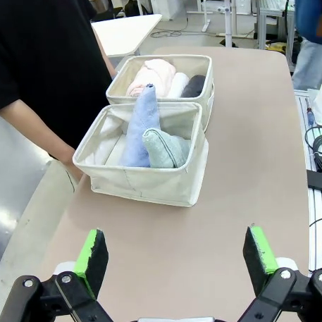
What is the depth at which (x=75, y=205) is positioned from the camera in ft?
2.086

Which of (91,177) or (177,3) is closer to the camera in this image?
(91,177)

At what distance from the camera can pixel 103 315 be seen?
77 mm

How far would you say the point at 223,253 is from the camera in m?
0.499

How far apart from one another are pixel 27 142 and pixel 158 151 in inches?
89.35

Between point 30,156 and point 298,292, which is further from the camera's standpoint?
point 30,156

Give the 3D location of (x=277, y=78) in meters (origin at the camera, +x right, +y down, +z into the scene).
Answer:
(0.433, -0.312, 0.848)

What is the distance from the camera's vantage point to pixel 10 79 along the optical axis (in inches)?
22.02

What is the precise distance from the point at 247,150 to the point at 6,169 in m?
2.264

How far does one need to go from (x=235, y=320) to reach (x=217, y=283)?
0.087m

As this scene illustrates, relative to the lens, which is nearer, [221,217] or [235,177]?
[221,217]

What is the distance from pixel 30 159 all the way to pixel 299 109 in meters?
2.179

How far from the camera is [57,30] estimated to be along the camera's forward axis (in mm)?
597

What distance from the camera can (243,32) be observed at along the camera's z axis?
3057mm

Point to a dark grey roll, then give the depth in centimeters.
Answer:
(194, 85), 75.0 centimeters

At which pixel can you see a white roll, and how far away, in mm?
(178, 83), 753 mm

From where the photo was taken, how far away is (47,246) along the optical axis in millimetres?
1558

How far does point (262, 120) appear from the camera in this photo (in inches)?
28.34

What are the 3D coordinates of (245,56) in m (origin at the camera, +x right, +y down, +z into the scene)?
(0.352, -0.440, 0.972)
